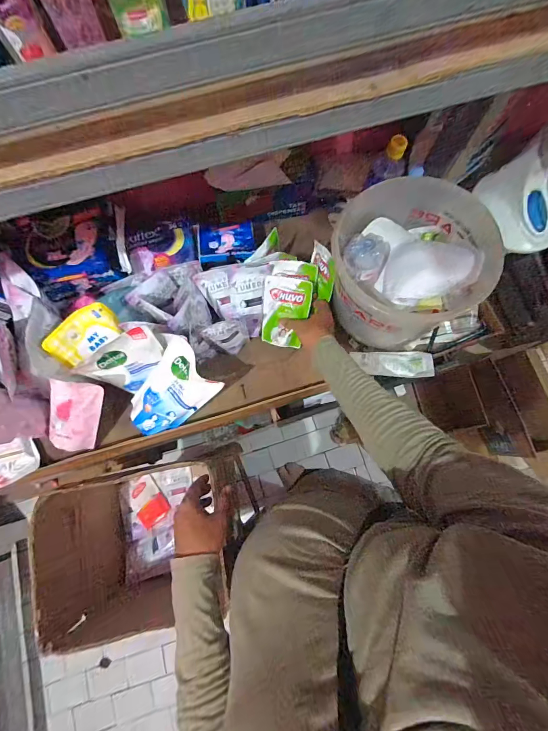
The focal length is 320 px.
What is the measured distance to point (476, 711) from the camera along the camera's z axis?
0.166 meters

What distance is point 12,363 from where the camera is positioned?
0.588 metres

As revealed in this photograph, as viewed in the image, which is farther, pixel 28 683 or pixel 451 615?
pixel 28 683

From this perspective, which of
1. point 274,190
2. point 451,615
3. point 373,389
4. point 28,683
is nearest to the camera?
point 451,615

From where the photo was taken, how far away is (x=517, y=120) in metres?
0.786

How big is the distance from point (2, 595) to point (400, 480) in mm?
1545

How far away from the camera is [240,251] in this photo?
66.9 centimetres

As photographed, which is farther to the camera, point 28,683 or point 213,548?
point 28,683

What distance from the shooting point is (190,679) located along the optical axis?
14.20 inches

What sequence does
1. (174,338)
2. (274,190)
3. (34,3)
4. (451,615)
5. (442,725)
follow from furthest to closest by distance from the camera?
(274,190), (174,338), (34,3), (451,615), (442,725)

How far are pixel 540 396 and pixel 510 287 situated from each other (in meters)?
0.451

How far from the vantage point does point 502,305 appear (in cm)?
140.3

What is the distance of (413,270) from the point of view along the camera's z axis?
1.766 feet

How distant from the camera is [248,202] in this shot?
2.307 ft

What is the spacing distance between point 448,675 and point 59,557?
77.3 centimetres

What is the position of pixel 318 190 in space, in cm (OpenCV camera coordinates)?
(10.2, -40.5, 74.4)

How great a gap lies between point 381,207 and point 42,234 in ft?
2.150

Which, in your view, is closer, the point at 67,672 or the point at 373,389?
the point at 373,389

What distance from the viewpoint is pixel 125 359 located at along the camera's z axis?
0.569 m

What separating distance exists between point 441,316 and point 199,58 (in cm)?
48.2

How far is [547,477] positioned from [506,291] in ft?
2.636

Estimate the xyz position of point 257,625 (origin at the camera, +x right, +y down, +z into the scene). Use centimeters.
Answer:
(-1.6, 25.3, 31.3)

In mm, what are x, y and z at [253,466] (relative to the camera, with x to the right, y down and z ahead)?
(-86, 425, 1358)
